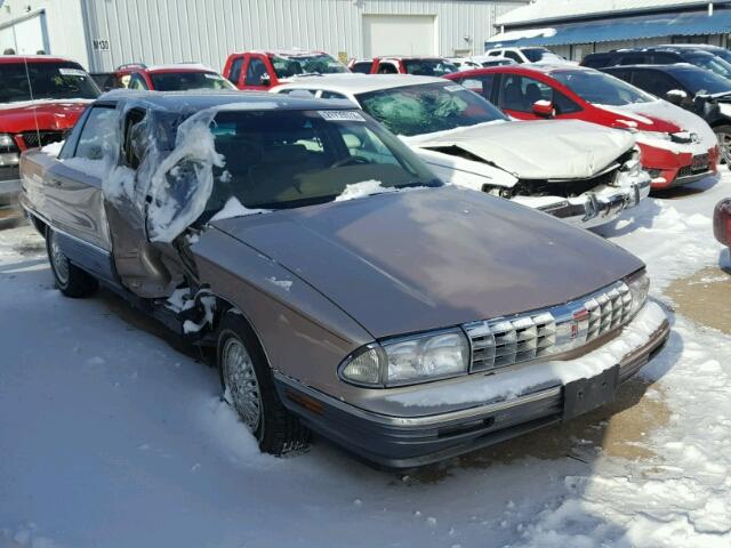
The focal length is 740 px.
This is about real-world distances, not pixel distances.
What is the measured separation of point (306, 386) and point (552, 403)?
3.19 ft

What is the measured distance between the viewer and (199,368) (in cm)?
441

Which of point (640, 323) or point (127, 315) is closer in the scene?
point (640, 323)

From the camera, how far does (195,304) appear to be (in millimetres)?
3771

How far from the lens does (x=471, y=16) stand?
33406mm

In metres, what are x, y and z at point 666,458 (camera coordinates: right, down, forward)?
(1.34, 0.82, 3.32)

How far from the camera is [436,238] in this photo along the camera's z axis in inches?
138

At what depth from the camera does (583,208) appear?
6.20 m

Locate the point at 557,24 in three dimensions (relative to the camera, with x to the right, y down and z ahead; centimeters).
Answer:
(831, -1077, 3216)

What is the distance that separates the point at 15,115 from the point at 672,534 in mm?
8514

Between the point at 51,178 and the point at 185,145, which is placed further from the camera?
the point at 51,178

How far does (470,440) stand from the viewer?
282 centimetres

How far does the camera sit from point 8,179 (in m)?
8.70

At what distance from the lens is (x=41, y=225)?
6301 millimetres

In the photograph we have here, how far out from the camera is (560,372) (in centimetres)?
297

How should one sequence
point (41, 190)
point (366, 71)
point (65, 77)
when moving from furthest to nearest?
1. point (366, 71)
2. point (65, 77)
3. point (41, 190)

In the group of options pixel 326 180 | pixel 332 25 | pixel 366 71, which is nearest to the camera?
pixel 326 180

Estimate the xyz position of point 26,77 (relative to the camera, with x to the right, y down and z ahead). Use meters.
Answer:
(-4.58, -2.66, 10.06)

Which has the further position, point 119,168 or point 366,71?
point 366,71

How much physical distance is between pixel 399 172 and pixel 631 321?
1649 millimetres

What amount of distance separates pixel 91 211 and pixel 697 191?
754cm

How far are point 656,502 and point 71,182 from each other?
4271 mm

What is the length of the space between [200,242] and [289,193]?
589 mm
